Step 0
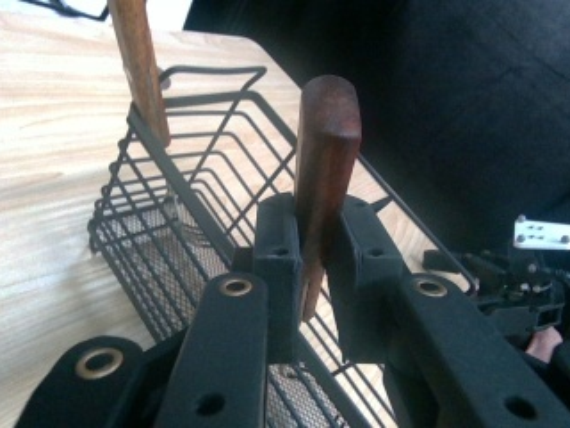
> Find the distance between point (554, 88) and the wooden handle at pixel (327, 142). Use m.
~1.230m
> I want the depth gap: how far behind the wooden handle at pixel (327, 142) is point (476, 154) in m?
~1.092m
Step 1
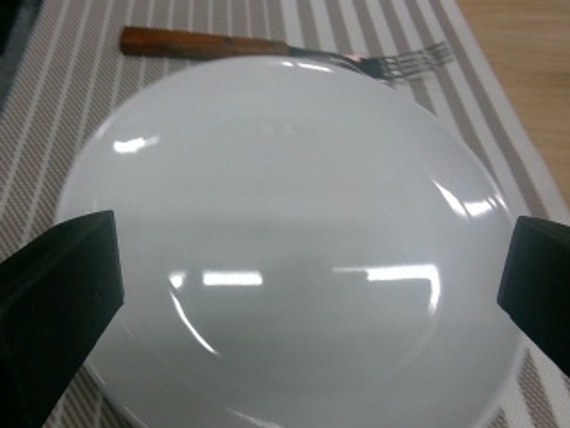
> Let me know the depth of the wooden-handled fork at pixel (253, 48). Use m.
~0.233m
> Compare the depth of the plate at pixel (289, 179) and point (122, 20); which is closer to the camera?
the plate at pixel (289, 179)
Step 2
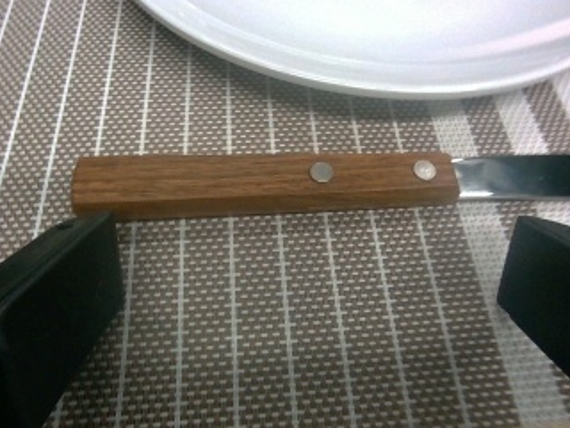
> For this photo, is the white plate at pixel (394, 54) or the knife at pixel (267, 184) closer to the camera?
the knife
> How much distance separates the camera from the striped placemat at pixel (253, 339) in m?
~0.092m
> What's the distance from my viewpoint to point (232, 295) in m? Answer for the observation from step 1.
~0.161m
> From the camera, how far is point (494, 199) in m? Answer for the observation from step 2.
~0.108m
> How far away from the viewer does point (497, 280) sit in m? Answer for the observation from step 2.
~0.101m
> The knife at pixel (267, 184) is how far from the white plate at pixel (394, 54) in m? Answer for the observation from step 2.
~0.064m
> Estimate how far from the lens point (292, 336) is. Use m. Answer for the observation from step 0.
~0.081m
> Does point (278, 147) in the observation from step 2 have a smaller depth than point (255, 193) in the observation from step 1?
yes
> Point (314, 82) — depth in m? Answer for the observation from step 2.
~0.103m
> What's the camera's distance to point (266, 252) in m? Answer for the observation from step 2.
~0.101m
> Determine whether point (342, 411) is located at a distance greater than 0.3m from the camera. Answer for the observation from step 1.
no
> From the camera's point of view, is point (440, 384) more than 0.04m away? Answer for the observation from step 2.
yes
